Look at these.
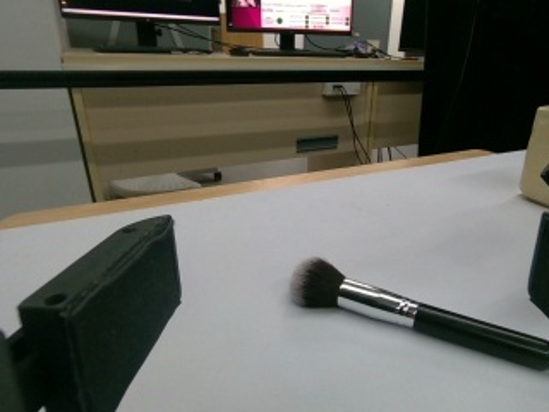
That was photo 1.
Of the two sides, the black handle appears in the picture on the right.
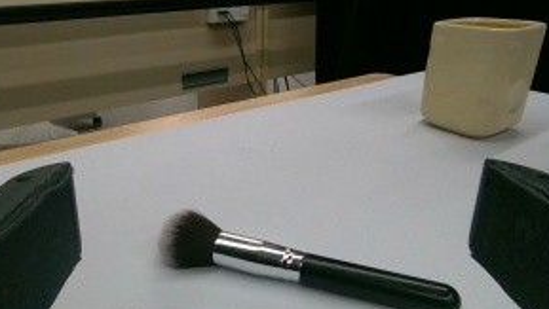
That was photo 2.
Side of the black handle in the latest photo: right.
